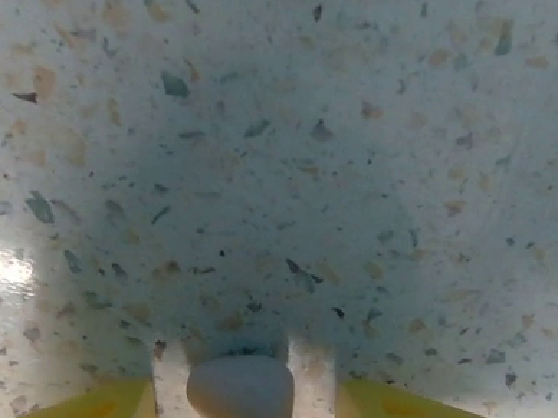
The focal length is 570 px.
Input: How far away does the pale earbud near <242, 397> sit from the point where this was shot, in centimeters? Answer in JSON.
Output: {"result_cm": 8.7}
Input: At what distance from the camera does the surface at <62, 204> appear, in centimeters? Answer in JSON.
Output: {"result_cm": 7.9}
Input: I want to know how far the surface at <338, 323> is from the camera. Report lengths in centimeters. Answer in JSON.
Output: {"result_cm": 9.2}
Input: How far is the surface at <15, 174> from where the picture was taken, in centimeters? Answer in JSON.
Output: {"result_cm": 7.7}
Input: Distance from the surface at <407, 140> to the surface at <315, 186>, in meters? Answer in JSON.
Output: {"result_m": 0.015}
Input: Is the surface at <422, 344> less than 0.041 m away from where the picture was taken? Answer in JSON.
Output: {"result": false}
